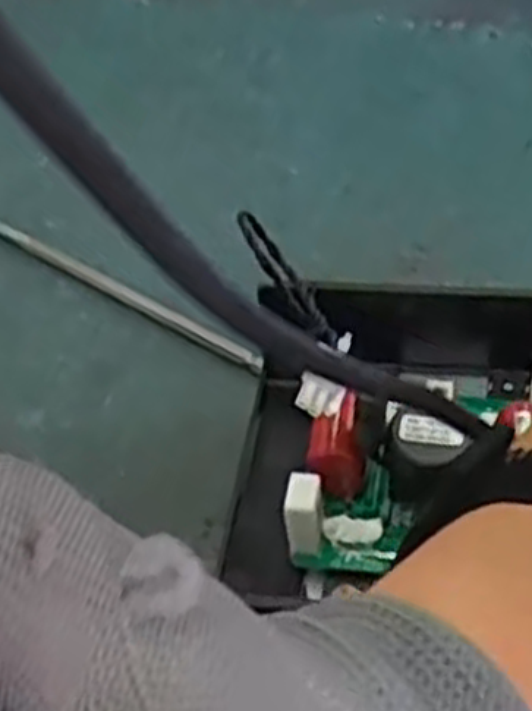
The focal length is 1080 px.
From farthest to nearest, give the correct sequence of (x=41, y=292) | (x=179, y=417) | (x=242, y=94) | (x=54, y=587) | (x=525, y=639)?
(x=242, y=94) > (x=41, y=292) > (x=179, y=417) > (x=525, y=639) > (x=54, y=587)

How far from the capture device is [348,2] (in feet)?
2.186

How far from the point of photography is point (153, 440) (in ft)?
1.434

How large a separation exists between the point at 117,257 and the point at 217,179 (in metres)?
0.067

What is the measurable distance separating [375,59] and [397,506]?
0.343 metres

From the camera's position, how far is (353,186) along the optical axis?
21.27 inches

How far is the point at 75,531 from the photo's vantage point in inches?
4.60

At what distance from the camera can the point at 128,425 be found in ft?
1.461

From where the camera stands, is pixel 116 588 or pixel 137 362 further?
pixel 137 362

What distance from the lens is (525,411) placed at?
1.126ft

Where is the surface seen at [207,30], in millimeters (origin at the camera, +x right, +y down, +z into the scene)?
(-38, -207, 676)

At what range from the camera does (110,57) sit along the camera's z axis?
0.631 m

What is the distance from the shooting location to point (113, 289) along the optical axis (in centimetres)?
49.9

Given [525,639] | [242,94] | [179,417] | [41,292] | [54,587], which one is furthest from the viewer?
[242,94]

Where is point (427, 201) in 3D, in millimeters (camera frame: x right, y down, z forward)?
(79, -75, 520)

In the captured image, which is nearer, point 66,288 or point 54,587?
point 54,587

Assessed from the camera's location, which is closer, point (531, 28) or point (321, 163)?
point (321, 163)

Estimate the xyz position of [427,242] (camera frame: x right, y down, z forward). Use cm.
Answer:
(7.5, -5.3, 49.8)

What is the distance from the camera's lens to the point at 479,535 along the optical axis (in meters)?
0.203

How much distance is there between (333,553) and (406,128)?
293 mm

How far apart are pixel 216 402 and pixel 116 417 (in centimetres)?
4.2

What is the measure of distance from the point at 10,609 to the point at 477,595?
119mm
